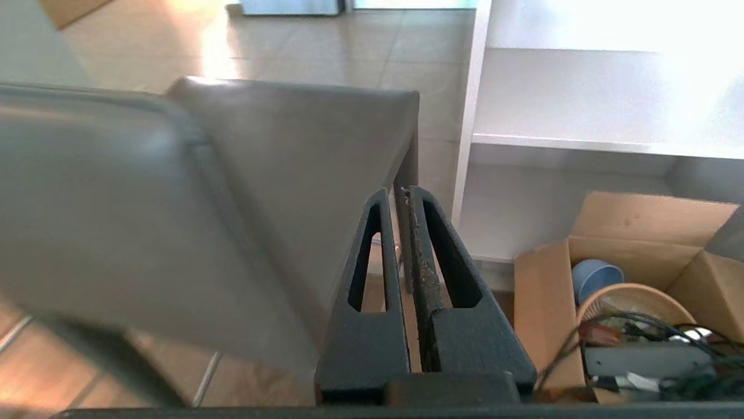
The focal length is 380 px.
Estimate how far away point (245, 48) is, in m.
2.051
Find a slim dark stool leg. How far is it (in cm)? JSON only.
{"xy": [102, 344], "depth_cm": 46.9}
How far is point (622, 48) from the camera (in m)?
0.744
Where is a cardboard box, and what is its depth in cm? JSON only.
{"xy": [644, 231], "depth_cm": 67.5}
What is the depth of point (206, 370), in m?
0.860
